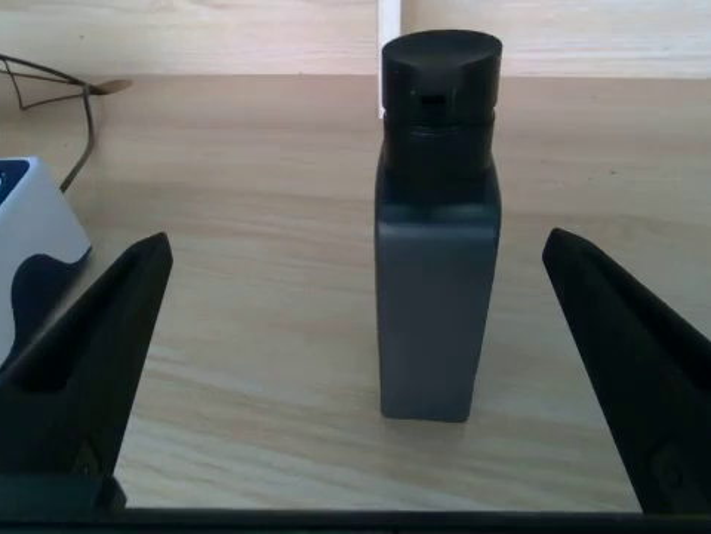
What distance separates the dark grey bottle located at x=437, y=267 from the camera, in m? 0.136 m.
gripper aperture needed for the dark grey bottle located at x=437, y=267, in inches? 1.3 in.
